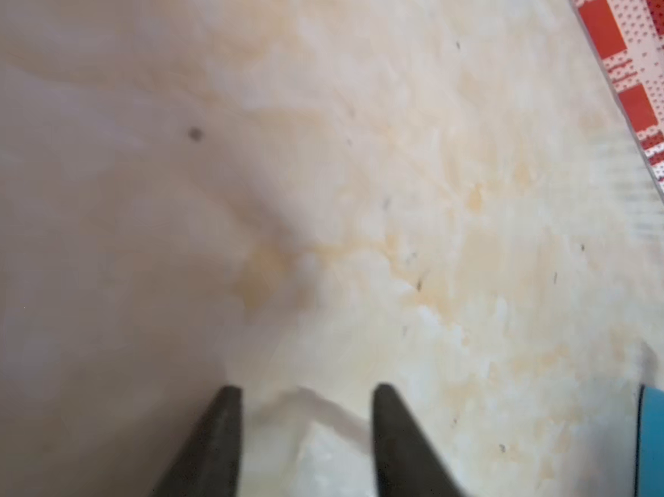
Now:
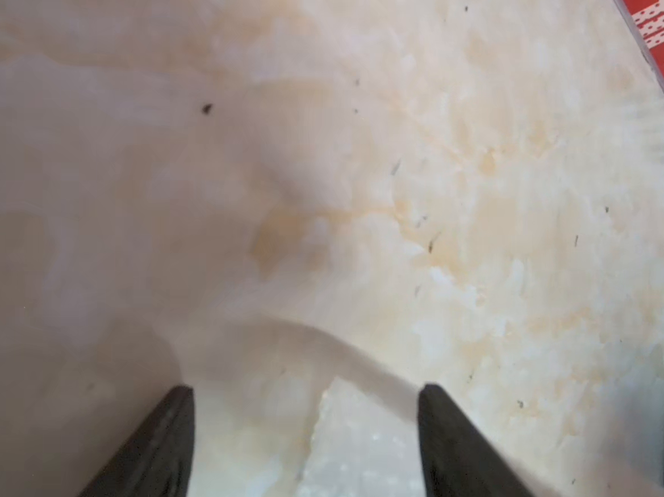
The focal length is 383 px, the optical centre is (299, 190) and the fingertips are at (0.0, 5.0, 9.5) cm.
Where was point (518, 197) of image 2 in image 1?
[503, 233]
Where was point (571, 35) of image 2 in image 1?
[552, 76]
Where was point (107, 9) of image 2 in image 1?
[93, 22]
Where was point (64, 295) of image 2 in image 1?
[22, 340]
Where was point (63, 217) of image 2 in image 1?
[28, 250]
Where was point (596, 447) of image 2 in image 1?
[571, 489]
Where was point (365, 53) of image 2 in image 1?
[360, 83]
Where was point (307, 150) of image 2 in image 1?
[298, 182]
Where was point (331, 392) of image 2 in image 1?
[309, 441]
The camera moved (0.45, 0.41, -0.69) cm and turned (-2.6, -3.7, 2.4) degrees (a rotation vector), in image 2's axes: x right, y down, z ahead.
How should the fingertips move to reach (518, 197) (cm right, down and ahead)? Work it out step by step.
Same point in image 1: (503, 233)
Lens distortion: small
Corrected for the turn = (503, 233) rotated by (2.6, 3.7, -2.4) degrees = (536, 207)
Parallax in x = 536 - 518 = 18 px
Pixels from centre = 536 - 299 = 237 px
Depth = (focal length × move right - pixels from centre × move ahead) / parallax = (383 × 0.45 - 237 × (-0.69)) / 18 = (172.35 - (-163.53)) / 18 = 335.88 / 18 = 18.7 cm
Right of the camera = (x - centre x) × depth / focal length = (518 - 299) × 18.7 / 383 = 10.7 cm
Down from the camera = (y - centre y) × depth / focal length = (197 - 190) × 18.7 / 383 = 0.3 cm
From the fingertips = (right, down, depth) - fingertips = (10.7, 0.3, 18.7) - (0.0, 5.0, 9.5) = (10.7, -4.7, 9.2) cm
Between the fingers? no
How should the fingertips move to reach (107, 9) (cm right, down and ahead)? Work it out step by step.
Same point in image 1: (93, 22)
Lens distortion: small
Corrected for the turn = (93, 22) rotated by (2.6, 3.7, -2.4) degrees = (113, 15)
Parallax in x = 113 - 107 = 6 px, too small to triangulate
Depth by eye ≈ 9.1 cm
Right of the camera ≈ -4.6 cm
Down from the camera ≈ -4.0 cm
From the fingertips = (right, down, depth) - fingertips = (-4.6, -4.0, 9.1) - (0.0, 5.0, 9.5) = (-4.6, -9.0, -0.4) cm
Between the fingers? no
